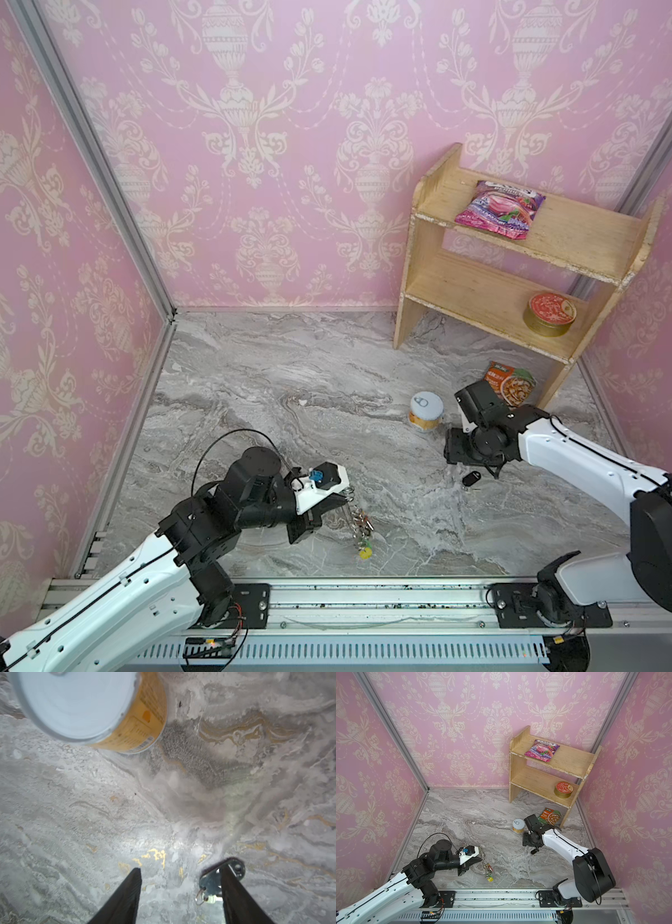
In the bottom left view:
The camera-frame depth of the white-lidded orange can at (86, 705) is 7.7 centimetres.
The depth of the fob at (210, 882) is 14.5 centimetres.
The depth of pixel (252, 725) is 11.1 centimetres.
